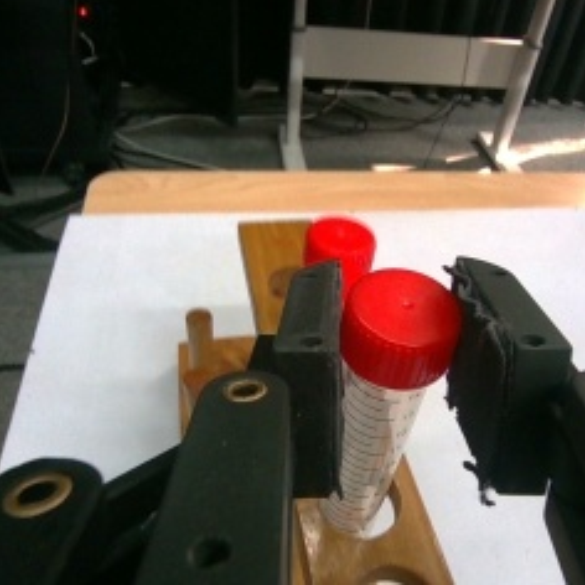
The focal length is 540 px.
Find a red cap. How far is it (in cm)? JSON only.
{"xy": [400, 325], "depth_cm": 8.5}
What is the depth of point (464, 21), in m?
2.002
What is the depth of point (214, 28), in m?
1.468
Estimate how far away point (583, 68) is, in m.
2.259
